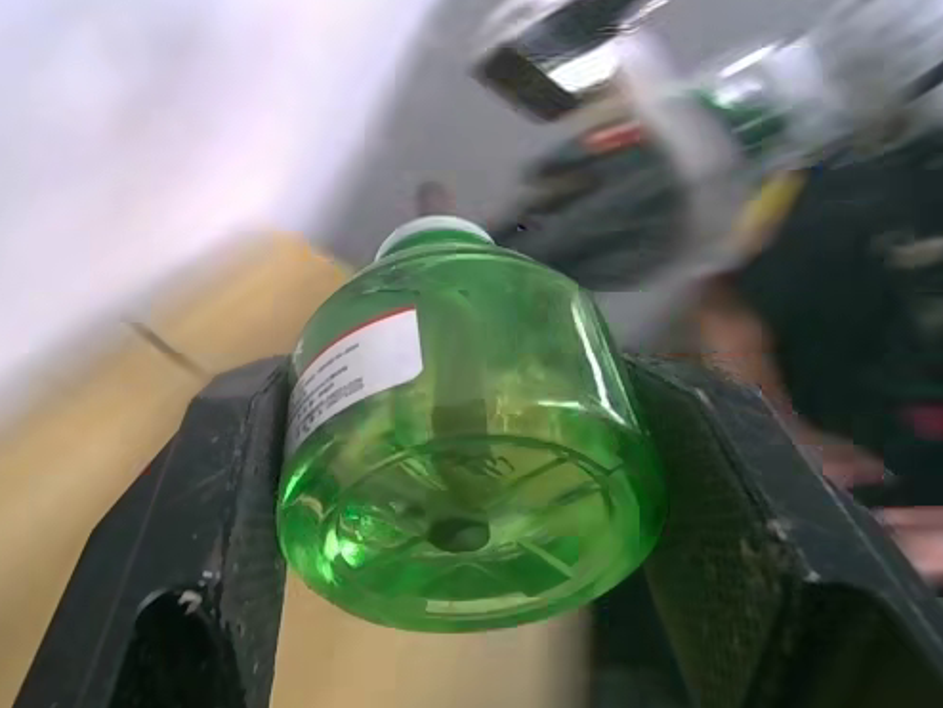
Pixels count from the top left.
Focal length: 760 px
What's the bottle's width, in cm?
A grasp on the bottle requires a jaw opening of about 4cm.

